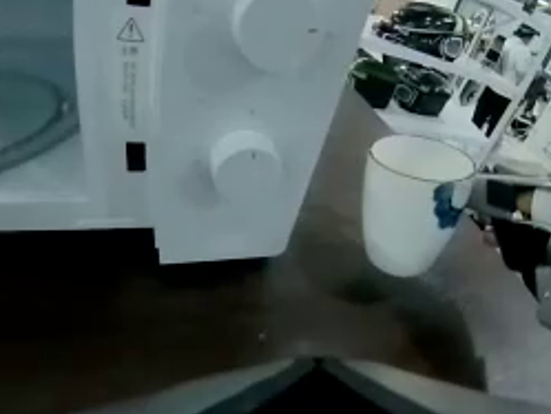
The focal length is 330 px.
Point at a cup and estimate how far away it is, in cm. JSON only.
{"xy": [421, 193], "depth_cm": 23.3}
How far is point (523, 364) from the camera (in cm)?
25.4
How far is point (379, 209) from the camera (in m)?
0.255
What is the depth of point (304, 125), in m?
0.180
